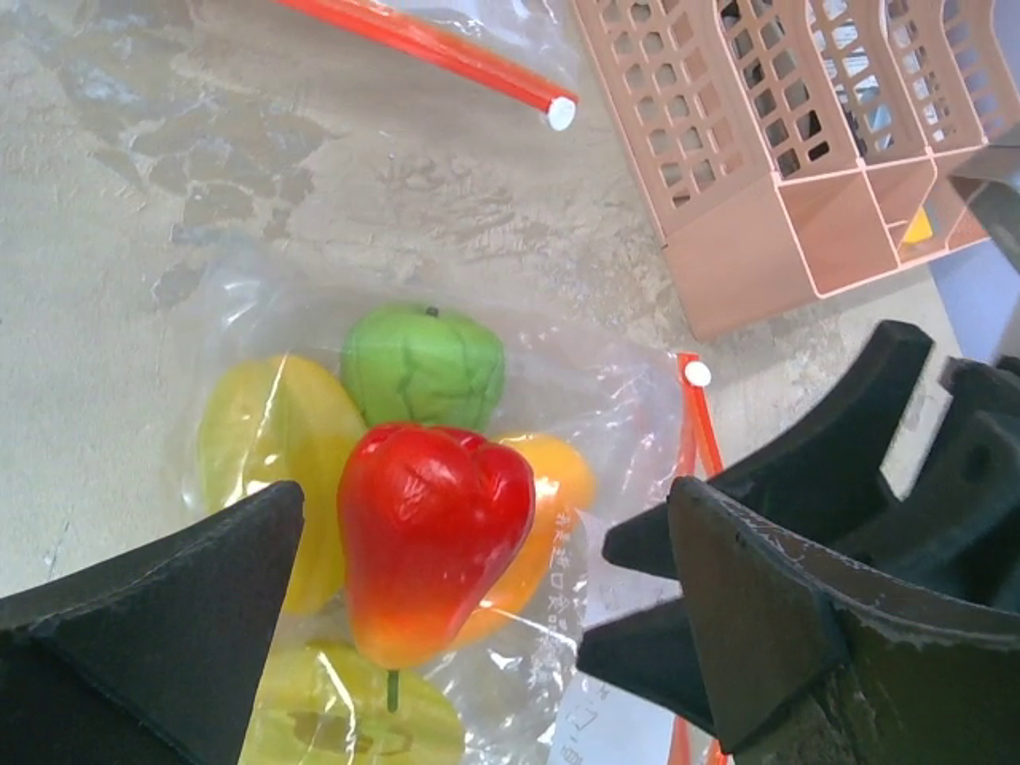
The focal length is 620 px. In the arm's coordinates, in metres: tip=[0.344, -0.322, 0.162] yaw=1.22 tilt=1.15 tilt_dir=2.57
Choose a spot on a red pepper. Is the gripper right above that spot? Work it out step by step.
Red pepper: at (434, 501)
Spot straight below the gripper: (434, 504)
Error right in the image ≈ 0.000 m
Error up in the image ≈ 0.001 m
Image right, in the arm's axes = (cos(yaw), sin(yaw)) = (cos(1.22), sin(1.22)) = (0.344, 0.939)
Image up, in the arm's axes = (-sin(yaw), cos(yaw)) = (-0.939, 0.344)
Move = error right * image right + error up * image up = 0.000 * (0.344, 0.939) + 0.001 * (-0.939, 0.344) = (-0.001, 0.000) m
Target = tip + move = (0.344, -0.322) + (-0.001, 0.000) = (0.343, -0.322) m
Distance to move = sqrt((-0.001)^2 + 0.000^2) = 0.001 m
Lined up (within 0.02 m)? 0.001 < 0.02, so yes
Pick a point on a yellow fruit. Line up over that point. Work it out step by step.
Yellow fruit: at (564, 478)
Spot straight below the gripper: (434, 504)
Error right in the image ≈ 0.077 m
Error up in the image ≈ 0.017 m
Image right, in the arm's axes = (cos(yaw), sin(yaw)) = (cos(1.22), sin(1.22)) = (0.344, 0.939)
Image up, in the arm's axes = (-sin(yaw), cos(yaw)) = (-0.939, 0.344)
Move = error right * image right + error up * image up = 0.077 * (0.344, 0.939) + 0.017 * (-0.939, 0.344) = (0.011, 0.078) m
Target = tip + move = (0.344, -0.322) + (0.011, 0.078) = (0.355, -0.244) m
Distance to move = sqrt(0.011^2 + 0.078^2) = 0.079 m
Lined up already (within 0.02 m)? 0.079 >= 0.02, so no
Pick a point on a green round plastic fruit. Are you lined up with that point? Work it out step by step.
Green round plastic fruit: at (426, 365)
Spot straight below the gripper: (434, 504)
Error right in the image ≈ 0.009 m
Error up in the image ≈ 0.054 m
Image right, in the arm's axes = (cos(yaw), sin(yaw)) = (cos(1.22), sin(1.22)) = (0.344, 0.939)
Image up, in the arm's axes = (-sin(yaw), cos(yaw)) = (-0.939, 0.344)
Move = error right * image right + error up * image up = 0.009 * (0.344, 0.939) + 0.054 * (-0.939, 0.344) = (-0.048, 0.027) m
Target = tip + move = (0.344, -0.322) + (-0.048, 0.027) = (0.296, -0.295) m
Distance to move = sqrt((-0.048)^2 + 0.027^2) = 0.055 m
Lined up (within 0.02 m)? 0.055 >= 0.02, so no
